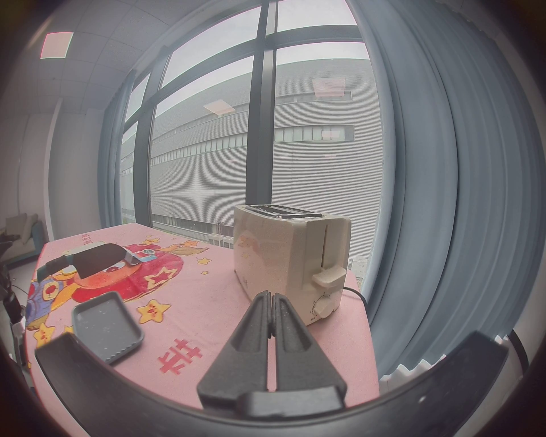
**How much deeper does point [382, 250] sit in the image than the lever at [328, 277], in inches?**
11.2

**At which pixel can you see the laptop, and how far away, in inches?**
Not in the image.

